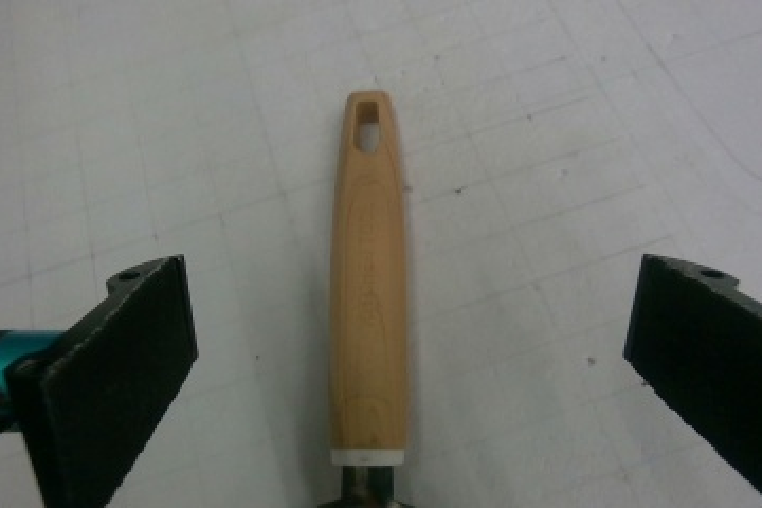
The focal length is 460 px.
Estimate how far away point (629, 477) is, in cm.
13.0
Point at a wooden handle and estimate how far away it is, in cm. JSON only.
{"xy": [367, 390], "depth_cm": 12.3}
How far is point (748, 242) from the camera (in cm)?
14.8
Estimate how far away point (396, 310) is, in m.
0.13
